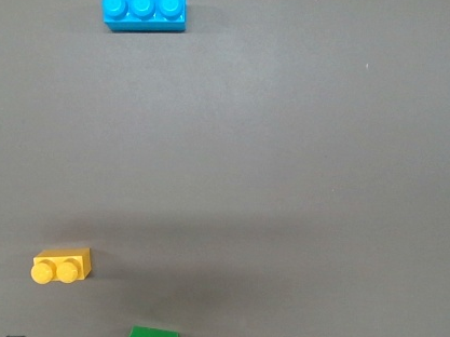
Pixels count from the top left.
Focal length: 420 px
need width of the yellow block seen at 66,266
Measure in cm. 4.0
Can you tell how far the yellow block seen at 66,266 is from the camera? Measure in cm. 50.3
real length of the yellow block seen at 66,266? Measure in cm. 6.9
